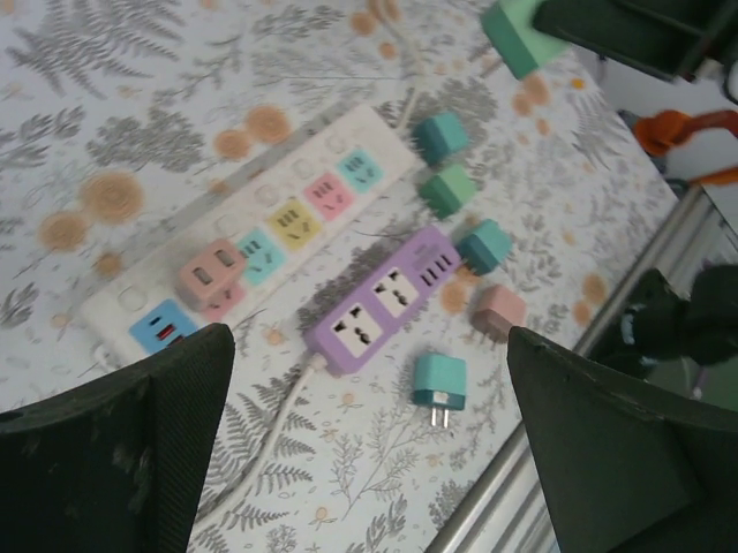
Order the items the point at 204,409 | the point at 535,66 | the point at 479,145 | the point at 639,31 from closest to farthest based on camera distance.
1. the point at 204,409
2. the point at 639,31
3. the point at 535,66
4. the point at 479,145

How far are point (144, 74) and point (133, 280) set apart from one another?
0.188 metres

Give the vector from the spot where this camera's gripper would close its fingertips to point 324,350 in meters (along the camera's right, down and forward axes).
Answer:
(-0.032, 0.039, 0.203)

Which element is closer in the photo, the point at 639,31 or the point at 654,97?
the point at 639,31

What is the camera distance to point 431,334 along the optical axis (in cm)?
42.7

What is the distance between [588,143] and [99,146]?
22.39 inches

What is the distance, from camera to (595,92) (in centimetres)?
63.4

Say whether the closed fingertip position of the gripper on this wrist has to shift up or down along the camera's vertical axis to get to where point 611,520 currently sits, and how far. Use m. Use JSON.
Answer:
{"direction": "down", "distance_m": 0.027}

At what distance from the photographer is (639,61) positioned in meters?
0.236

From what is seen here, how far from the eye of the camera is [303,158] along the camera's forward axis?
382mm

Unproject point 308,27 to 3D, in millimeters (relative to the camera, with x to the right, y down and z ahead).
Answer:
(-57, -255, 456)

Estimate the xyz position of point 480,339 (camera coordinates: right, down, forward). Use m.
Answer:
(0.115, 0.062, 0.448)

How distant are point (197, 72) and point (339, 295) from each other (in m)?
0.233

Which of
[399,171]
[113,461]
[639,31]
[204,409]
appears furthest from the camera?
[399,171]

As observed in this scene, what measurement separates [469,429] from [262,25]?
43.3 centimetres

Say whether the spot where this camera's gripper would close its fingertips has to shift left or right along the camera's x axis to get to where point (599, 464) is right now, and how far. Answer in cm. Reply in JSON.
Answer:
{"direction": "right", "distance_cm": 4.6}

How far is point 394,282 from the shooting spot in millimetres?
389

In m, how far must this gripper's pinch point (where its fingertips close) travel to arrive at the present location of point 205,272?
0.168

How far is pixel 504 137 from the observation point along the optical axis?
53.4 centimetres

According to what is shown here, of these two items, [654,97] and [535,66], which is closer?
[535,66]

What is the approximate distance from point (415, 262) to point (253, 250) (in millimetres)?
143

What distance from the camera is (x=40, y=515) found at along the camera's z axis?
65mm

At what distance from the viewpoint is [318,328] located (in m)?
0.352

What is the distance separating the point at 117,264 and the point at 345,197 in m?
0.186

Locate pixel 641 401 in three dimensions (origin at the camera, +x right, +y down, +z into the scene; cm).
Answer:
(5.1, 2.3, 8.3)

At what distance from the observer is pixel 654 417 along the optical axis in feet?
0.243

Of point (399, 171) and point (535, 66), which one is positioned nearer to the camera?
point (535, 66)
